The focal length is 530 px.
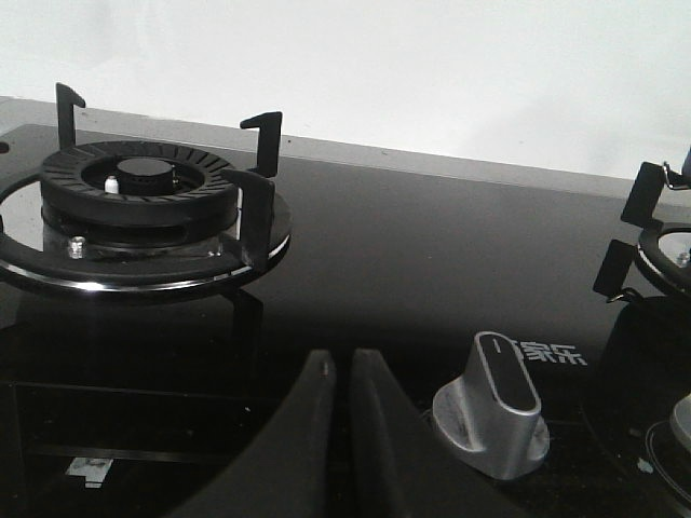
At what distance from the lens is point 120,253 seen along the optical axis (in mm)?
272

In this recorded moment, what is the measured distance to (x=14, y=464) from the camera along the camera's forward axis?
0.165 meters

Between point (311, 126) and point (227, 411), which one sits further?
point (311, 126)

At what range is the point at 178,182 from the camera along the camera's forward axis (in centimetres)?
33.3

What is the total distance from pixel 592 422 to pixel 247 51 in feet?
1.476

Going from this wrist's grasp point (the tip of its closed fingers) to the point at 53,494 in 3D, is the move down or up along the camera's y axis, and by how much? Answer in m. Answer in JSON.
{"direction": "down", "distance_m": 0.043}

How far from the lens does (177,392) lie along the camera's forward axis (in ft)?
0.665

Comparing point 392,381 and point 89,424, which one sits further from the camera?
point 89,424

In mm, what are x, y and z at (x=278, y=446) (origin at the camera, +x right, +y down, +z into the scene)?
(-9, 28, 72)

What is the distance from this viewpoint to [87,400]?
0.192 meters

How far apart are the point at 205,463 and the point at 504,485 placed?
0.320 ft

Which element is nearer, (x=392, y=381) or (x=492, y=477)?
(x=392, y=381)

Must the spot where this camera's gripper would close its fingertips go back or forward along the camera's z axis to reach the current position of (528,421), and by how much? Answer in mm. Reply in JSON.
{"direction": "forward", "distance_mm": 25}

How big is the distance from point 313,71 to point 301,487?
51.9cm

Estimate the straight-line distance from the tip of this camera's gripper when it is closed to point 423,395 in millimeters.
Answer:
113

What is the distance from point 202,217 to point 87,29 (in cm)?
33.3

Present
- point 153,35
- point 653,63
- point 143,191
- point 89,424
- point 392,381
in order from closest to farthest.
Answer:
point 392,381
point 89,424
point 143,191
point 153,35
point 653,63

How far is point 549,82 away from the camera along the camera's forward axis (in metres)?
0.566

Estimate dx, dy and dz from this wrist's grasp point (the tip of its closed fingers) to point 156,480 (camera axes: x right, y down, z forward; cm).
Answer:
(-5.9, 4.3, 5.1)

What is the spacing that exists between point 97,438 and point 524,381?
0.452ft

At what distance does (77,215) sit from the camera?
272 mm

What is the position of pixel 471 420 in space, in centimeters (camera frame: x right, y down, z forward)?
(3.7, 5.4, 15.9)

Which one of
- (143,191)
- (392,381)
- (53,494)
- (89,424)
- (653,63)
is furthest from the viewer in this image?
(653,63)

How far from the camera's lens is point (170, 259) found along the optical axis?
10.79 inches

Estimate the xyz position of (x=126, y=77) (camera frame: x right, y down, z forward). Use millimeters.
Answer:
(-217, -159, 531)

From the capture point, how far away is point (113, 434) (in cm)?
18.1
